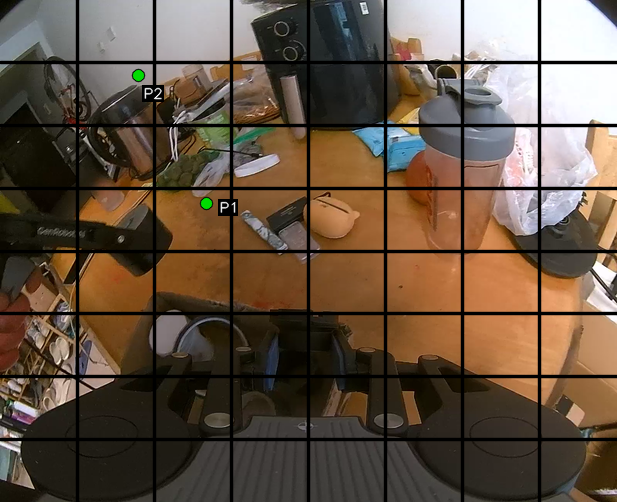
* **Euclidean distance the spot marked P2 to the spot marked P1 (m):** 1.37
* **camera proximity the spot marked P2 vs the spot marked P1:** spot marked P1
